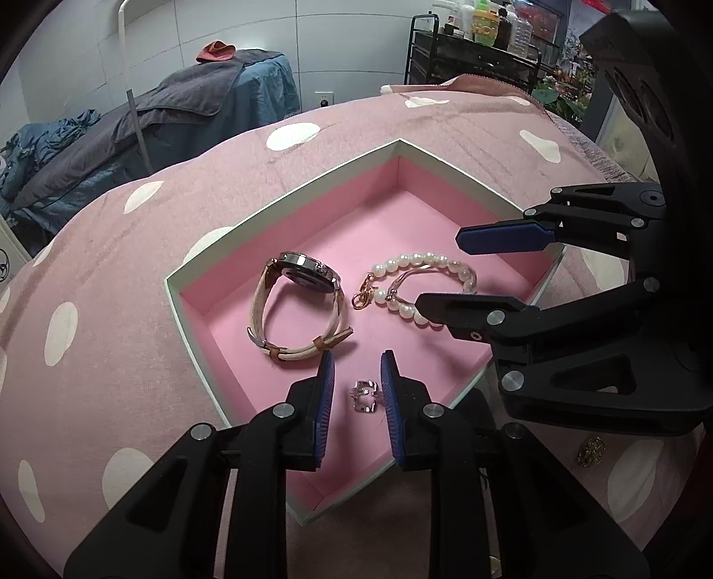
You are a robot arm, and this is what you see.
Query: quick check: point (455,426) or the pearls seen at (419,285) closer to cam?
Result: point (455,426)
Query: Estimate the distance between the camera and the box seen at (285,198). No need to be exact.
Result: 16cm
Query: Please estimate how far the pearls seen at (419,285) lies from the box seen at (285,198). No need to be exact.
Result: 10cm
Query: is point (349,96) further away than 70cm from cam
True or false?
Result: true
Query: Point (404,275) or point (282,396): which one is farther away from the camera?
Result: point (404,275)
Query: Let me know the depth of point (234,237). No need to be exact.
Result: 15cm
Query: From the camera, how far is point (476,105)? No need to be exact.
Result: 32cm
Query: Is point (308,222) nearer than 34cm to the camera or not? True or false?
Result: true
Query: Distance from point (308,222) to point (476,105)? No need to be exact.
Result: 34cm
